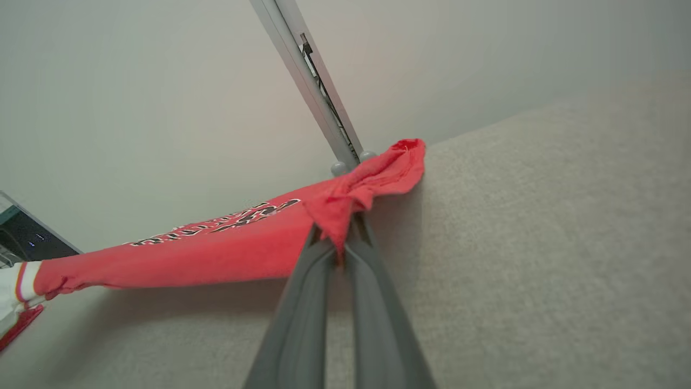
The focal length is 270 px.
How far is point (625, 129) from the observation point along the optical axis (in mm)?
189

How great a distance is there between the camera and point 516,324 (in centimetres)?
12.3

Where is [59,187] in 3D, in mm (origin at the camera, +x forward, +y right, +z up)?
(697, -787, 12)

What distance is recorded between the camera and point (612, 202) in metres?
0.15

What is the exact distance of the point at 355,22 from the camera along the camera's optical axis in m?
0.44

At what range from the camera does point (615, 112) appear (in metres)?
0.21

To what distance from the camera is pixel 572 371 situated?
0.334ft

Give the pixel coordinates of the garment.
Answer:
(216,254)

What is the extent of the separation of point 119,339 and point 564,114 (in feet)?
1.54

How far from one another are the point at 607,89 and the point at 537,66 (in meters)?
0.26

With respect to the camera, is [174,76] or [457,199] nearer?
[457,199]

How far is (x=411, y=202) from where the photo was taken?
225mm

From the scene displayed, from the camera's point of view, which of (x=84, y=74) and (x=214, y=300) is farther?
(x=84, y=74)

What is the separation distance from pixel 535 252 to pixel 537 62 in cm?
46.2

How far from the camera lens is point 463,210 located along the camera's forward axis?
19.3cm

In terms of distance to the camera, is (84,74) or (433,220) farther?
(84,74)

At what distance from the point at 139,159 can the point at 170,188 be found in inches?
3.75

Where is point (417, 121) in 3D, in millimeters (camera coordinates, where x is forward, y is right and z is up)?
(531, 150, 142)
